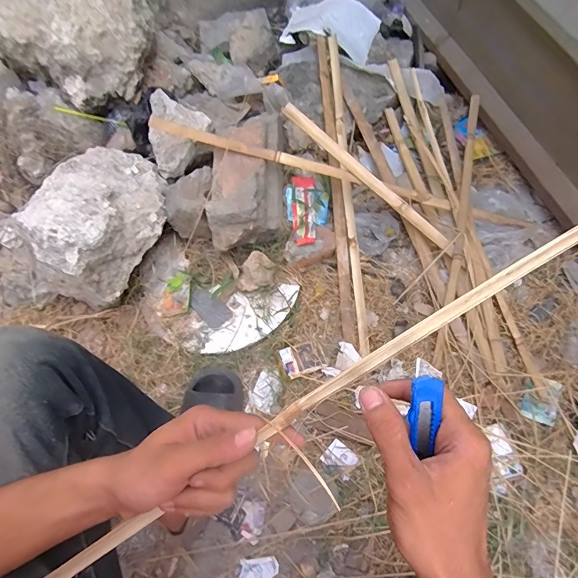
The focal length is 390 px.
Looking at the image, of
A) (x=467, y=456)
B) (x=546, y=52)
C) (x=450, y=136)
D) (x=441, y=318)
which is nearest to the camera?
(x=467, y=456)

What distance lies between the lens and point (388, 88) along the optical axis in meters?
1.099

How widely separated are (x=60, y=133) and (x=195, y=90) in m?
0.373

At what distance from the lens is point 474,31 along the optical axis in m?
1.014

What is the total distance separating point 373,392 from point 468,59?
44.95 inches

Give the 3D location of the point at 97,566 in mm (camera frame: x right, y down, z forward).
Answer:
(-189, 277, 377)

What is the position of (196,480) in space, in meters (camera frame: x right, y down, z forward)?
(-0.068, 0.144, 0.283)

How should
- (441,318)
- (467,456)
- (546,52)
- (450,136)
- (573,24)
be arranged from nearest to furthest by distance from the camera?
(467,456), (441,318), (573,24), (546,52), (450,136)

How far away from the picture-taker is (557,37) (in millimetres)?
777

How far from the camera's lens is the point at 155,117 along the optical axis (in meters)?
0.947

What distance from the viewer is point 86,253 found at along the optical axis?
2.523 ft

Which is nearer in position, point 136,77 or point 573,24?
point 573,24

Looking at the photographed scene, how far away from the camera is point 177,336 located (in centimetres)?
88.1

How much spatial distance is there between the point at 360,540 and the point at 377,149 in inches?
34.43

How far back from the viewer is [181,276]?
939 mm

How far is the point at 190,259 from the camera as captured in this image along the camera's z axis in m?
0.974

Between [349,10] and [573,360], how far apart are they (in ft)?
3.741

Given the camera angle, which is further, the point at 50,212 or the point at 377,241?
the point at 377,241

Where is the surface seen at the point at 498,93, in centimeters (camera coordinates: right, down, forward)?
(52.7, -48.7, 97.6)

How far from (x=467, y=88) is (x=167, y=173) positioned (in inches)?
31.99

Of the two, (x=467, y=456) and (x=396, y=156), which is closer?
(x=467, y=456)

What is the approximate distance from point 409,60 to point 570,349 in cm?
90.4

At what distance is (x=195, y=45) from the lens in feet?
4.217
